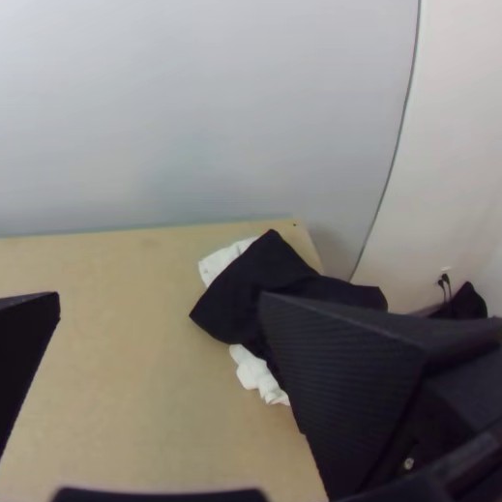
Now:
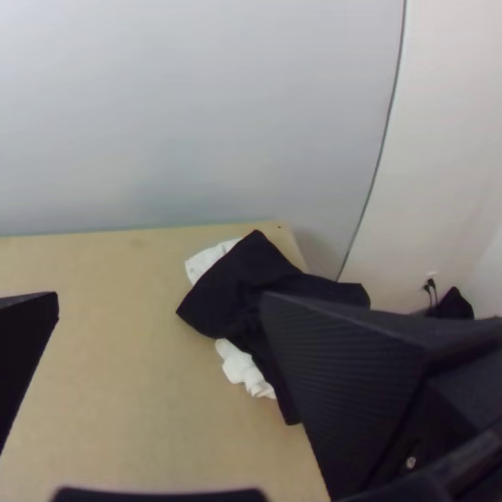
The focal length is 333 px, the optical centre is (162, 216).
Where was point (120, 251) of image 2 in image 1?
[132, 252]
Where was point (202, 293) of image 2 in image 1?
[216, 296]
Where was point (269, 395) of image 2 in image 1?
[283, 402]
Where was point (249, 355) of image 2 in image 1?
[263, 361]
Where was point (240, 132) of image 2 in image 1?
[253, 129]
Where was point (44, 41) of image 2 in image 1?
[49, 37]
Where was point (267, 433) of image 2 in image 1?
[280, 440]
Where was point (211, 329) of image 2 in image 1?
[225, 334]
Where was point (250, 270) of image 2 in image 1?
[264, 271]
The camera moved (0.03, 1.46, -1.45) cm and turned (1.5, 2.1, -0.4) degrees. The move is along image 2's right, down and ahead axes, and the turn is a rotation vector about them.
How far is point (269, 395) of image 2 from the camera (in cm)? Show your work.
Match in image 1: (283, 402)
Lens distortion: too large to triangulate
Estimated depth ≈ 37.5 cm
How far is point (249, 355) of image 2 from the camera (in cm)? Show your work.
Match in image 1: (263, 361)
Lens distortion: too large to triangulate
Estimated depth ≈ 40.5 cm
